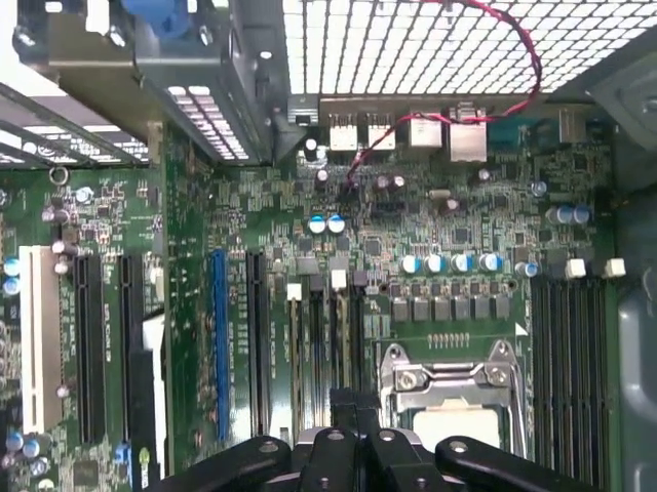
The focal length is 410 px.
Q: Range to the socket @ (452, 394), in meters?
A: 0.200 m.
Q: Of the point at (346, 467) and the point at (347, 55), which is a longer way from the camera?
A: The point at (347, 55).
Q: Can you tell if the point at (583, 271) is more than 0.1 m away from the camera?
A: Yep.
